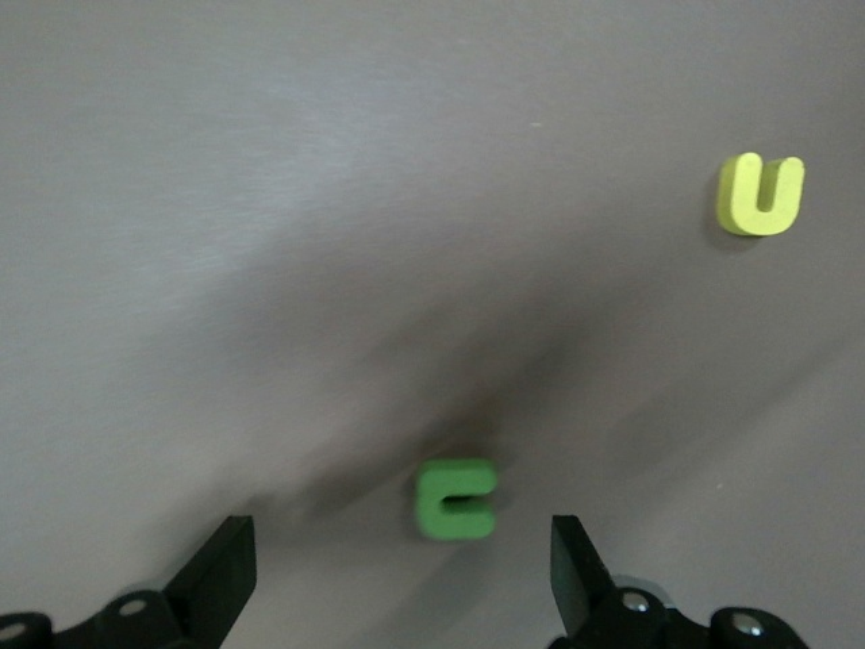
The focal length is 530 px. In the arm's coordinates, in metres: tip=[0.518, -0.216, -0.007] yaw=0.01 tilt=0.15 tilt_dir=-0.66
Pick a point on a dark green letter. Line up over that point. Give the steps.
Dark green letter: pixel (457, 499)
Spot straight below the gripper: (403, 524)
Error right in the image ≈ 0.018 m
Error up in the image ≈ 0.008 m
Image right, in the arm's axes = (cos(yaw), sin(yaw)) = (cos(0.01), sin(0.01)) = (1.000, 0.010)
Image up, in the arm's axes = (-sin(yaw), cos(yaw)) = (-0.010, 1.000)
Move = error right × image right + error up × image up = 0.018 × (1.000, 0.010) + 0.008 × (-0.010, 1.000) = (0.018, 0.008) m
Target = tip + move = (0.518, -0.216) + (0.018, 0.008) = (0.536, -0.208) m
Length of the move = √(0.018² + 0.008²) = 0.01970 m
Lined up before moving (within 0.02 m)? 0.01970 < 0.02, so yes
